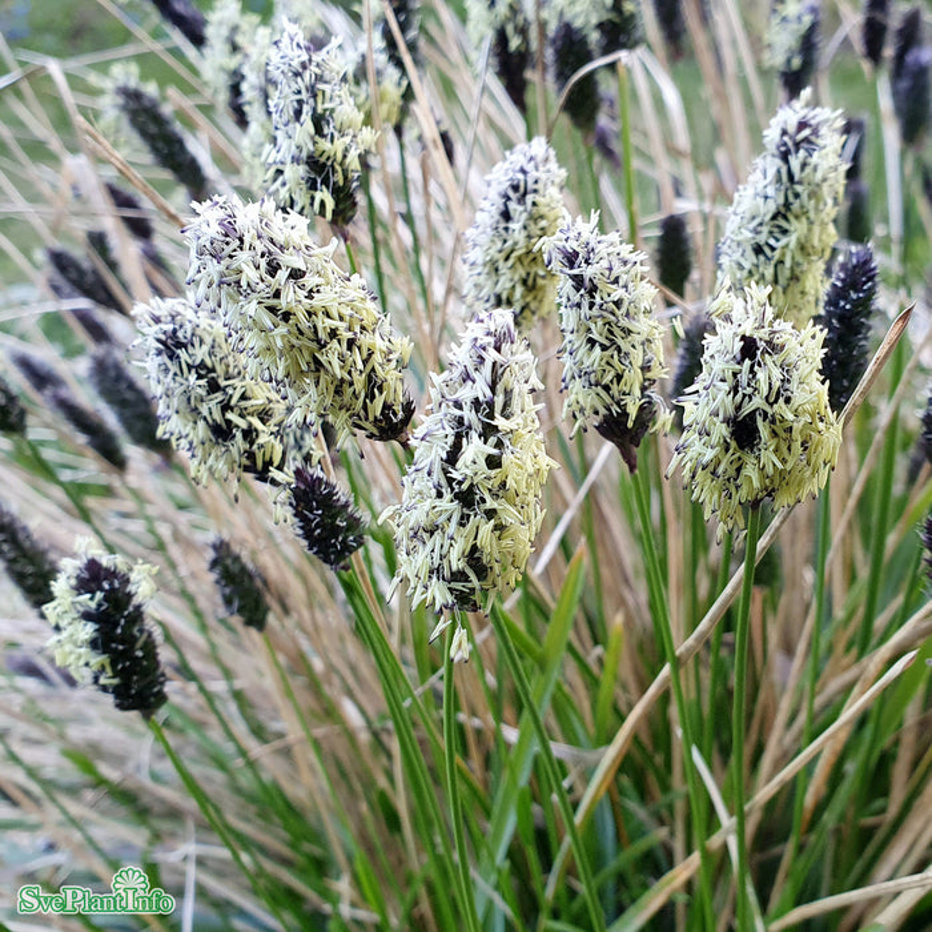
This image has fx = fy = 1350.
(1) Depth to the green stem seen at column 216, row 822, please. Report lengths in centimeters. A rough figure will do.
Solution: 13
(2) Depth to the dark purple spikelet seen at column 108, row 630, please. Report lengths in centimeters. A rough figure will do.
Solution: 11
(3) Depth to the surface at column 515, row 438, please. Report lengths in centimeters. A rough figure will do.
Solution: 9
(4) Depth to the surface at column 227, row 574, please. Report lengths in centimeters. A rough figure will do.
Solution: 13
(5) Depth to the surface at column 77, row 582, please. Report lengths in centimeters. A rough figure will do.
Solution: 12
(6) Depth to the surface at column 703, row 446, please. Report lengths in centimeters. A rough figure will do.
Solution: 9
